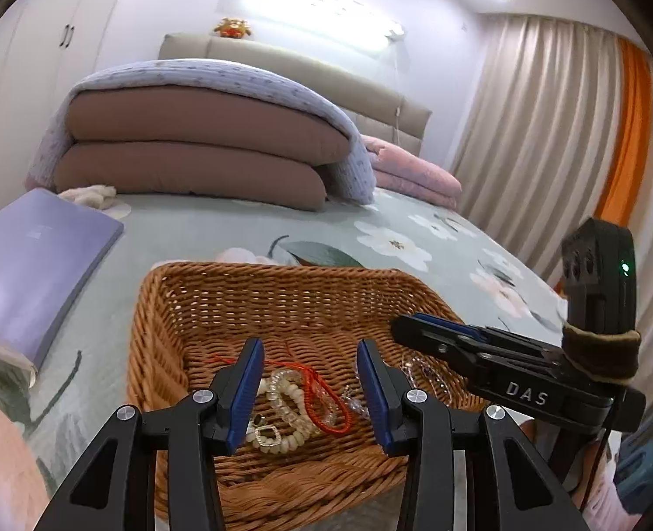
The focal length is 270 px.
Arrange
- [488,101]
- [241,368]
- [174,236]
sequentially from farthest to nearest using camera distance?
[488,101] → [174,236] → [241,368]

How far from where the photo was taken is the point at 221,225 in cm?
41.8

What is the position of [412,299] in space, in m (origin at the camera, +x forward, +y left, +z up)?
(0.301, -0.100, -0.039)

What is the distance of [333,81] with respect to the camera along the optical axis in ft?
4.540

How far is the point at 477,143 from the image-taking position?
1807 mm

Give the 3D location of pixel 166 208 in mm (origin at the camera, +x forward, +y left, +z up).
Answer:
(407, 280, 102)

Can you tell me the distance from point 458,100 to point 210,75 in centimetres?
230.6

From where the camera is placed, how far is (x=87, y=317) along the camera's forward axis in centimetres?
17.5

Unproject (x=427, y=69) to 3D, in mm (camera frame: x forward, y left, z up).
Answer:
(1634, -831, 1575)

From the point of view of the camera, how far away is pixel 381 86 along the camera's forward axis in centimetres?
152.4

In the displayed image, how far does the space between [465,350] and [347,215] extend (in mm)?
568

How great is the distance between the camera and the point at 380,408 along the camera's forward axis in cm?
7.2

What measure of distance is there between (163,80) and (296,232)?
397 millimetres

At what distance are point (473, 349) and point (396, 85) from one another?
2138 millimetres

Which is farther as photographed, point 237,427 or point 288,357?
point 288,357

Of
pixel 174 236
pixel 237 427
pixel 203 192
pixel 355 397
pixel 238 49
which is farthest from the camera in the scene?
pixel 238 49

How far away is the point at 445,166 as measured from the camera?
2183 millimetres

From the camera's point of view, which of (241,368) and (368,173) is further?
(368,173)

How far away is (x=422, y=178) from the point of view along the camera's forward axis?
1283 millimetres

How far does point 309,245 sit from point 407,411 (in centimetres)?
39.0

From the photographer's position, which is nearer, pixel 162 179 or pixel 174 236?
pixel 174 236

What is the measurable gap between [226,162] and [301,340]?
1.296 feet

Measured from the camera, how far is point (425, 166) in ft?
4.196
